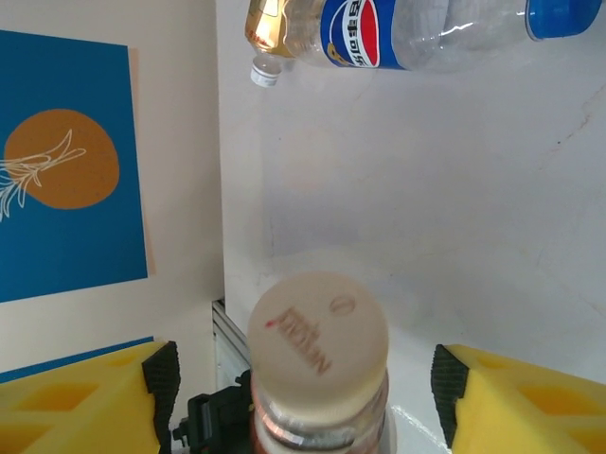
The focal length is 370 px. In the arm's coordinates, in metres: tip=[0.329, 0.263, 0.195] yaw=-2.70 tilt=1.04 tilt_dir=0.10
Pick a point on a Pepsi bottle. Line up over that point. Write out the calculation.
Pepsi bottle: pixel (419, 35)
Where the gripper would land: right of the picture
Error right in the picture: about -0.088 m
Error up in the picture: about 0.122 m
Picture right, in the arm's axes = (cos(yaw), sin(yaw)) = (cos(-2.70), sin(-2.70)) = (-0.904, -0.427)
Picture up, in the arm's axes = (-sin(yaw), cos(yaw)) = (0.427, -0.904)
Move = error right * picture right + error up * picture up = -0.088 * (-0.904, -0.427) + 0.122 * (0.427, -0.904) = (0.132, -0.073) m
Goal = tip + move = (0.329, 0.263) + (0.132, -0.073) = (0.461, 0.190) m
Length of the move = sqrt(0.132^2 + (-0.073)^2) = 0.151 m
Already lined up (within 0.02 m)? 0.151 >= 0.02, so no
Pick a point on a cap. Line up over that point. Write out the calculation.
Cap: pixel (550, 18)
Where the gripper would land: right of the picture
Error right in the picture: about -0.020 m
Error up in the picture: about 0.112 m
Picture right, in the arm's axes = (cos(yaw), sin(yaw)) = (cos(-2.70), sin(-2.70)) = (-0.904, -0.427)
Picture up, in the arm's axes = (-sin(yaw), cos(yaw)) = (0.427, -0.904)
Move = error right * picture right + error up * picture up = -0.020 * (-0.904, -0.427) + 0.112 * (0.427, -0.904) = (0.066, -0.093) m
Goal = tip + move = (0.329, 0.263) + (0.066, -0.093) = (0.395, 0.170) m
Length of the move = sqrt(0.066^2 + (-0.093)^2) = 0.114 m
Already lined up (within 0.02 m)? 0.114 >= 0.02, so no
